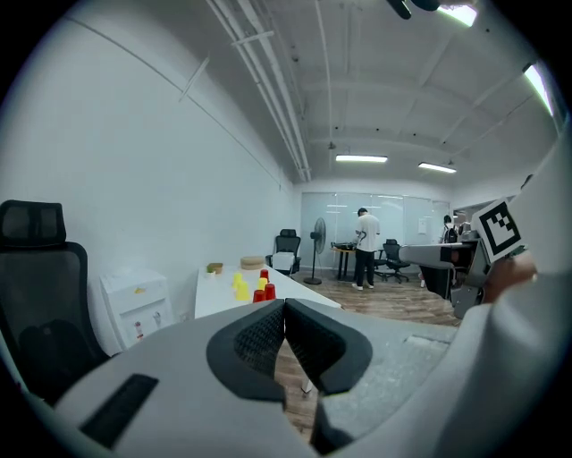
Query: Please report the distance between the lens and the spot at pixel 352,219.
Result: Estimated at 3.882 meters.
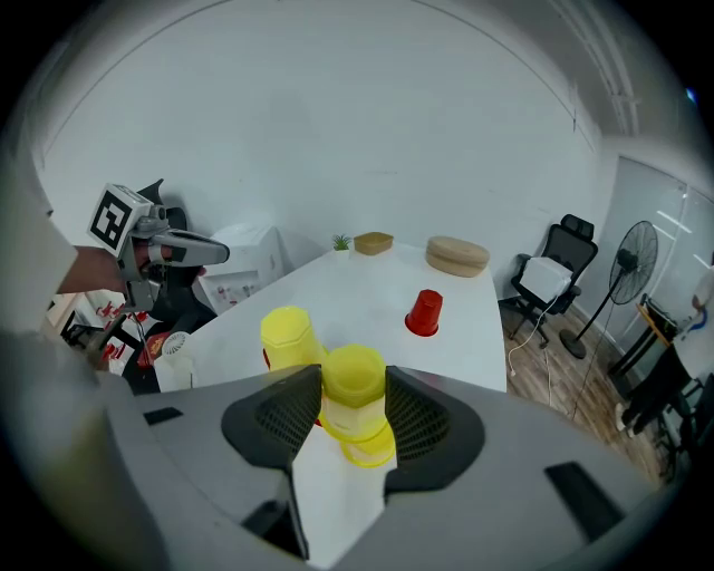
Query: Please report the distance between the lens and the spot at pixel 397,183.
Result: Estimated at 0.761 meters.
